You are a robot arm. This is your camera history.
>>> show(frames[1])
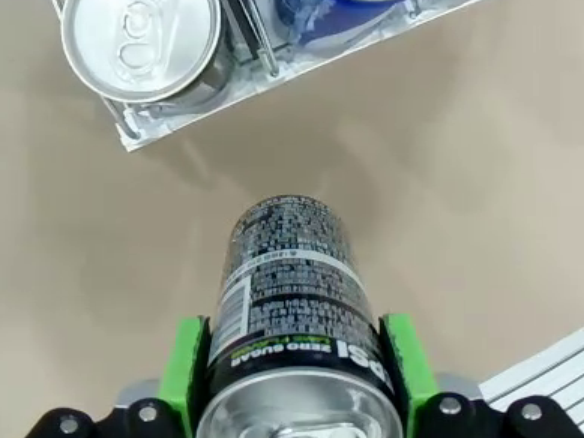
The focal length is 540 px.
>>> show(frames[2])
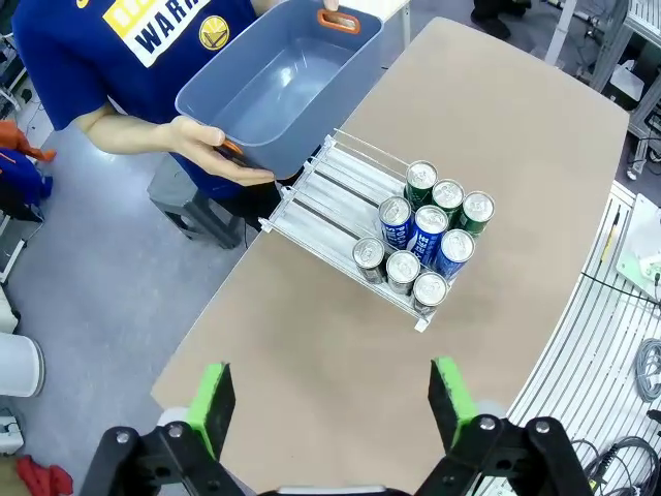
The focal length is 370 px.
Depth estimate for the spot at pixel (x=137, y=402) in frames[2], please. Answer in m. About 1.563 m.
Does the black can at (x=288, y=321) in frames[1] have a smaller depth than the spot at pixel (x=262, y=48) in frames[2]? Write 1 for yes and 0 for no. 1
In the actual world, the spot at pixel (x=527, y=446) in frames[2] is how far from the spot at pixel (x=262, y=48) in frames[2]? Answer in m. About 0.609 m.
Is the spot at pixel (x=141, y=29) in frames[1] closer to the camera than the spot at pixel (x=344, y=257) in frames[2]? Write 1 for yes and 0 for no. 1
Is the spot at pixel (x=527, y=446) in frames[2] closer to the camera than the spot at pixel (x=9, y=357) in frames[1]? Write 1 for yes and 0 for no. 1
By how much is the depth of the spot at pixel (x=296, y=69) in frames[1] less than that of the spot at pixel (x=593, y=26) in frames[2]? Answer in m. 1.476 m.
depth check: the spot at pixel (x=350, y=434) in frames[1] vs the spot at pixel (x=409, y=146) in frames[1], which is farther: The spot at pixel (x=409, y=146) in frames[1].
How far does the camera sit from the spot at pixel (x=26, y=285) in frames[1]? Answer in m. About 0.296 m.
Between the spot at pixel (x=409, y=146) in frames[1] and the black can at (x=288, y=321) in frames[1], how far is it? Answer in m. About 0.192 m.
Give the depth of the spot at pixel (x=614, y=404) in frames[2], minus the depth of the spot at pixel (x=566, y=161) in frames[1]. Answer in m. 0.342 m.
